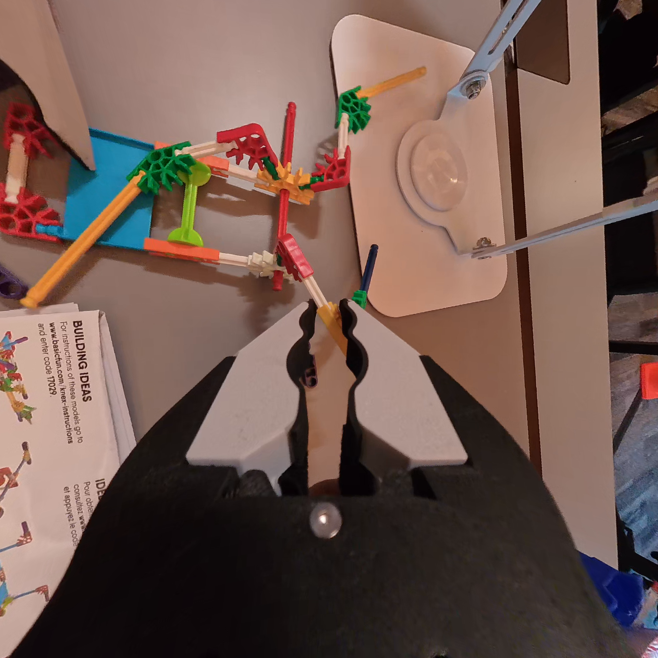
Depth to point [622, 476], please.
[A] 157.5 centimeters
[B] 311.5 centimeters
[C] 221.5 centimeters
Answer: C
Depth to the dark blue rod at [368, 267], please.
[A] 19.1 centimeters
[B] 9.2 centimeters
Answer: A
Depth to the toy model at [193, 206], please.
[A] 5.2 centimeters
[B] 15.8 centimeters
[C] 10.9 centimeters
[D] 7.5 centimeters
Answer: B
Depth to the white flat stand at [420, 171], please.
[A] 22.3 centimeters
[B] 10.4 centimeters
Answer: A
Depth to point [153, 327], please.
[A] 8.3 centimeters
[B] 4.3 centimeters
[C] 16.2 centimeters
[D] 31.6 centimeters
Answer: C
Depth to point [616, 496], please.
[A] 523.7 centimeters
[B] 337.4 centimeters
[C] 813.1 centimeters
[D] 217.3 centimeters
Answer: D
